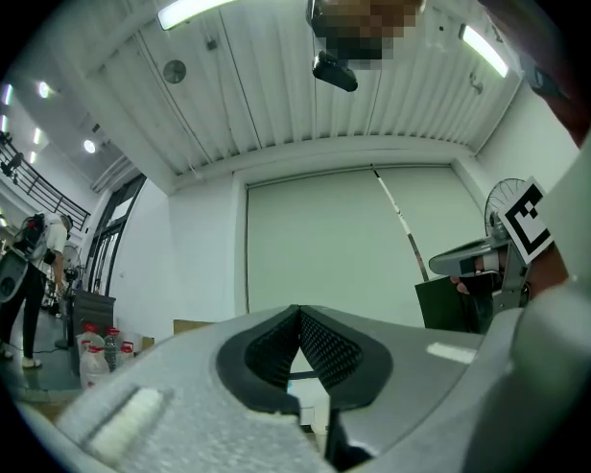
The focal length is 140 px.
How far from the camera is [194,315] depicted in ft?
3.340

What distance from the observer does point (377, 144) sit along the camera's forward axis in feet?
5.092

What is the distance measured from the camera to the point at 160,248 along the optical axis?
1344 millimetres

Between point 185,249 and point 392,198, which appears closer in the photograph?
point 185,249

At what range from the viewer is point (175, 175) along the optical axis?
5.378 ft

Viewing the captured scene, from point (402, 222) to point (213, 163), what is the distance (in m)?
2.399

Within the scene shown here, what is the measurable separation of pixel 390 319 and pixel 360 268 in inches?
21.36

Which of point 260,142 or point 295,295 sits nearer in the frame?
point 295,295

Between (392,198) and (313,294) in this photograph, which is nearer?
(313,294)

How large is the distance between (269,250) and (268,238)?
0.134 m

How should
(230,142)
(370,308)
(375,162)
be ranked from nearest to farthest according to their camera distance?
(370,308) < (230,142) < (375,162)

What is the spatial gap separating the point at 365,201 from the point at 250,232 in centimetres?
130.3

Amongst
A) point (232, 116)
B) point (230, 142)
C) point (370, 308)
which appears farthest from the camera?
point (230, 142)

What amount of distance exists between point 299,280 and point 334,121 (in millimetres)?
1796

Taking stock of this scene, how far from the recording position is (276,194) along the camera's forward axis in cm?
166.4

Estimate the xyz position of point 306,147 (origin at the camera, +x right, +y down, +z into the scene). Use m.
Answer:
(0.132, -1.072, 1.575)

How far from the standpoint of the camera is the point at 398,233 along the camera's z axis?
1324mm

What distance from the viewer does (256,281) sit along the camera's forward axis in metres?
1.294

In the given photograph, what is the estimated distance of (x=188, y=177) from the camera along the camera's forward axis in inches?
64.16

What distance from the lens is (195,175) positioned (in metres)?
1.607

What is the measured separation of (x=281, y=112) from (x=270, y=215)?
115.0 centimetres

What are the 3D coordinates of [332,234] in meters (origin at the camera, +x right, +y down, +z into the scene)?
(0.363, -0.019, 1.397)

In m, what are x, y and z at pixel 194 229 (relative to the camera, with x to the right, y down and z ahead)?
(-1.086, -0.072, 1.373)
